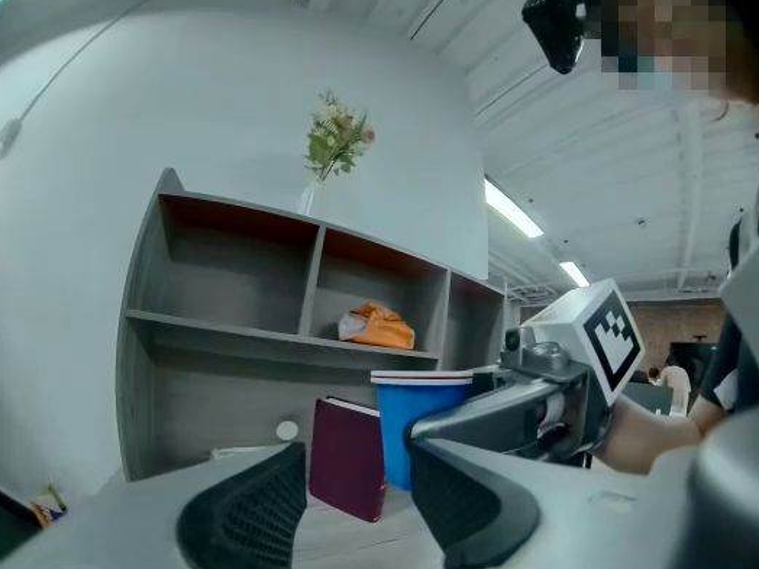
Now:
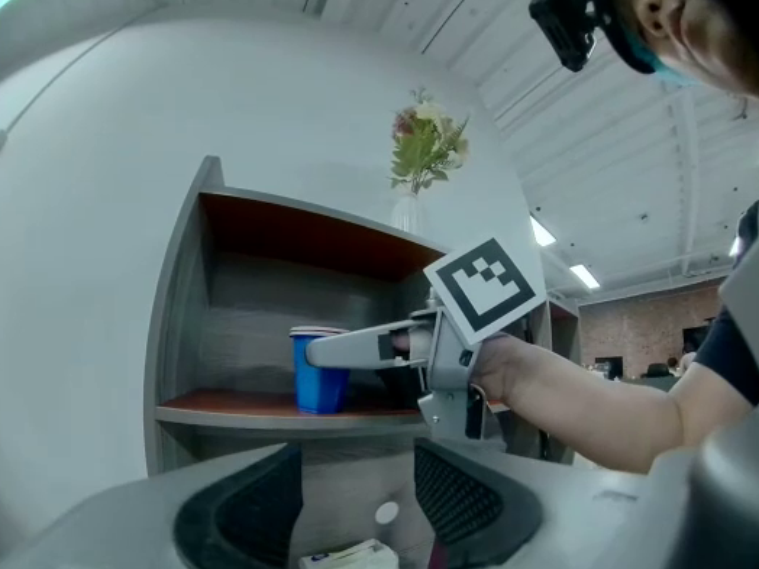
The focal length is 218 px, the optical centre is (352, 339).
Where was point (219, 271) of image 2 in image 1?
[179, 239]
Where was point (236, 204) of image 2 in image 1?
[180, 200]
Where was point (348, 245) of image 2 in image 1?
[254, 222]
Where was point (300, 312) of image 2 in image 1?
[229, 268]
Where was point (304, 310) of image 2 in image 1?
[232, 267]
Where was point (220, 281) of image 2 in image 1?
[180, 245]
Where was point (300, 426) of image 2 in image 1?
[197, 326]
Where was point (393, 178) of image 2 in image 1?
[312, 168]
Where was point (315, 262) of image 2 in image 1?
[241, 234]
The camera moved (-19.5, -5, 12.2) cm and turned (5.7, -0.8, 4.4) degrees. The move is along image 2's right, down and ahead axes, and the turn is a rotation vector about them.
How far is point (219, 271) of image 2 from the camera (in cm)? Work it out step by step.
Match in image 1: (179, 239)
Lens distortion: too large to triangulate
Depth by eye ≈ 28.4 cm
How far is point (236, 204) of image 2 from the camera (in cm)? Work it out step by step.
Match in image 1: (180, 200)
Lens distortion: too large to triangulate
Depth by eye ≈ 19.3 cm
